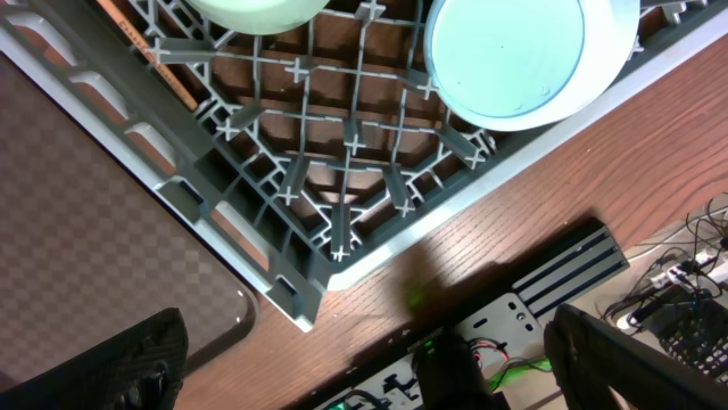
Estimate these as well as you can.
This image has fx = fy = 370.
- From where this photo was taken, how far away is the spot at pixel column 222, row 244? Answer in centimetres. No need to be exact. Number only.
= 24
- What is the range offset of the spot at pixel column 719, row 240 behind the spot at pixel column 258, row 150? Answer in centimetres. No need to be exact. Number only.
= 6
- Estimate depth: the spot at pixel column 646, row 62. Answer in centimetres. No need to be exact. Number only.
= 27
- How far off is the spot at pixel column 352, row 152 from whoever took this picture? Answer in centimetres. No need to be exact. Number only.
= 31
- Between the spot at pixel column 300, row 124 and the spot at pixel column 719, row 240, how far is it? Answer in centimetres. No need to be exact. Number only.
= 42
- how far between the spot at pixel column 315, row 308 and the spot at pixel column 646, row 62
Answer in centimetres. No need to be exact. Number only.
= 31
